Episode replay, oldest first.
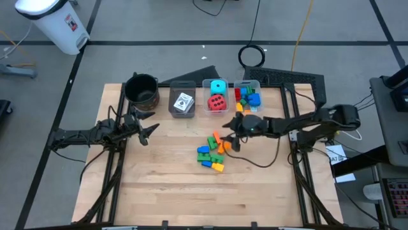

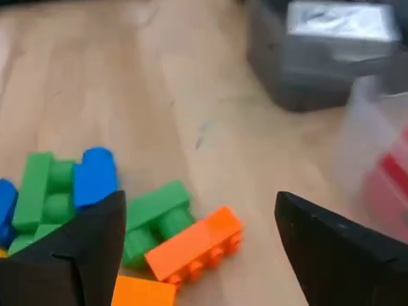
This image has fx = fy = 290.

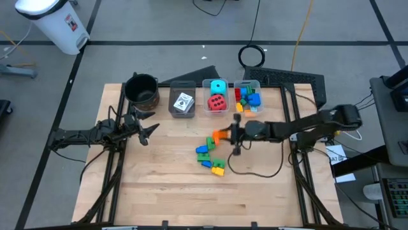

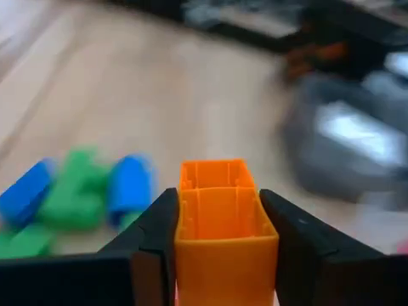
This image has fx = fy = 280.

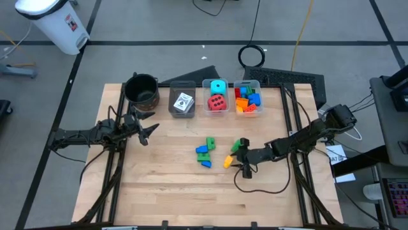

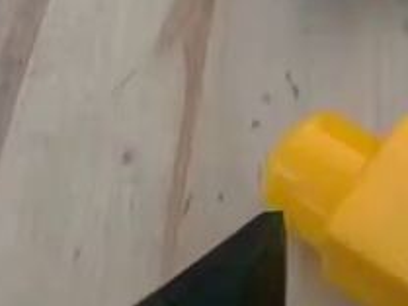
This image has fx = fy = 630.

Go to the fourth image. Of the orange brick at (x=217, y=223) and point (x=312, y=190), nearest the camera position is the orange brick at (x=217, y=223).
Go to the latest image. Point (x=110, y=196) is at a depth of 159 millimeters.
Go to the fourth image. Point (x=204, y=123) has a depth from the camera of 342 millimeters.
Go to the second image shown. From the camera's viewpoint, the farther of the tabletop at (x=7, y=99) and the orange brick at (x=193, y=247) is the tabletop.
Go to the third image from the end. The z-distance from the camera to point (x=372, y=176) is 296 millimeters.
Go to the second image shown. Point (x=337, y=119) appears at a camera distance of 289 millimeters.
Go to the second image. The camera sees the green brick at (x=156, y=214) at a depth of 190 millimeters.
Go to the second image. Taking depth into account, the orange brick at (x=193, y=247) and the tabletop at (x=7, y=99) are 275 millimeters apart.
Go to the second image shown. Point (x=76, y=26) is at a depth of 402 millimeters.
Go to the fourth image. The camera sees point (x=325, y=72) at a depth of 419 millimeters.
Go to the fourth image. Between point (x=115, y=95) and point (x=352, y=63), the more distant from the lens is point (x=352, y=63).
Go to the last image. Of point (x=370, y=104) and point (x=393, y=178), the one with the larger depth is point (x=370, y=104).
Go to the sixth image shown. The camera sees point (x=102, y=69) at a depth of 175 millimeters.
